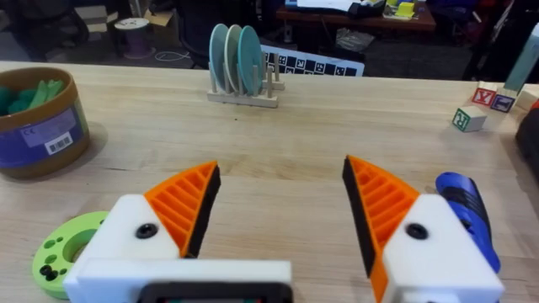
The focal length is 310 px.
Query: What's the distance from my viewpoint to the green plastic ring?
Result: approximately 294 mm
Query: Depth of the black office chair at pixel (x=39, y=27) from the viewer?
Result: approximately 1541 mm
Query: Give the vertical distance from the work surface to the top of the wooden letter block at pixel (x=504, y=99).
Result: approximately 31 mm
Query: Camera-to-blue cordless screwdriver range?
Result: approximately 339 mm
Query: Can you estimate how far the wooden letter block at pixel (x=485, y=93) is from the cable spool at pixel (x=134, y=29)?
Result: approximately 2913 mm
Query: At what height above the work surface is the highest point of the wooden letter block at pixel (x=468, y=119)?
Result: approximately 30 mm
